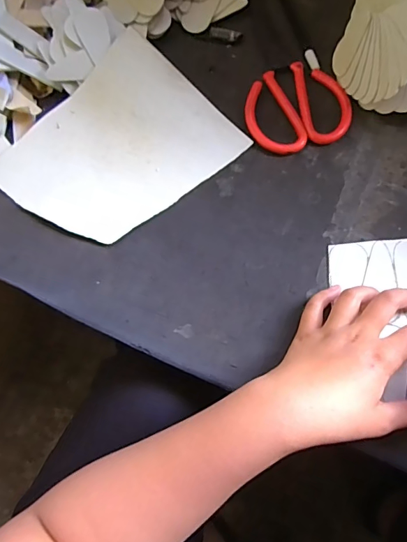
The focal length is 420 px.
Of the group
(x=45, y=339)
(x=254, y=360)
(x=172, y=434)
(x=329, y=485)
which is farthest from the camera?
(x=45, y=339)

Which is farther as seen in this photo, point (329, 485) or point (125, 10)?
point (329, 485)

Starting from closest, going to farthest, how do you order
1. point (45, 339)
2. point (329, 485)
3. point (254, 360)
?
point (254, 360)
point (329, 485)
point (45, 339)

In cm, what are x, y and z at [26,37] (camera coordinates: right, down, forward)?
(-18.1, -24.0, 43.8)

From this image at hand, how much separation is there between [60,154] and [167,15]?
19.0 centimetres

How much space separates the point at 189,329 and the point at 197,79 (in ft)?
0.863

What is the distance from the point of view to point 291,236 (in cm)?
36.5

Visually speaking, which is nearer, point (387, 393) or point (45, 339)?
point (387, 393)

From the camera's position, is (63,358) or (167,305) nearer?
(167,305)

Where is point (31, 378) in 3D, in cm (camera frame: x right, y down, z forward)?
(-32.9, 20.8, 83.8)

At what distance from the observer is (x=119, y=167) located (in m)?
0.404

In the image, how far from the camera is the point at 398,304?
302mm

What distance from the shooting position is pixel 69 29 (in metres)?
0.420

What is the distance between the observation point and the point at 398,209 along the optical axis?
359 mm

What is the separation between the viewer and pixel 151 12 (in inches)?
16.93

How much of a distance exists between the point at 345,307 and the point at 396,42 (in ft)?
0.722

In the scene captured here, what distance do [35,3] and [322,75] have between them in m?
0.320

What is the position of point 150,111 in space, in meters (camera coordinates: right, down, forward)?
(-0.051, -0.156, 0.409)

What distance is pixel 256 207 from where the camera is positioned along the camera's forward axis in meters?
0.377

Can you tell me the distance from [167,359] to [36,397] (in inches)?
23.54

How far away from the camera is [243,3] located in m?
0.440

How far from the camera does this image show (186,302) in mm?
353

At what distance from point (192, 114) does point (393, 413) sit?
1.025ft
